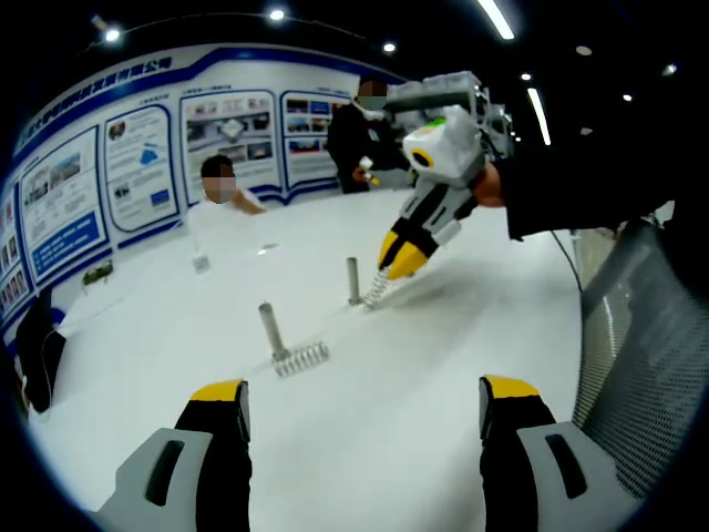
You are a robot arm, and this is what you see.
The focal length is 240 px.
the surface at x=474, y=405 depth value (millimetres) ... 144
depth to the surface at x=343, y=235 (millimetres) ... 562
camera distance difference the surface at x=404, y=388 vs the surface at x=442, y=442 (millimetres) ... 49
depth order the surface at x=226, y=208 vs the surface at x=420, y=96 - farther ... surface at x=420, y=96
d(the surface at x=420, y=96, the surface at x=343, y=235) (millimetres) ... 2486
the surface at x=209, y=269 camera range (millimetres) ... 418
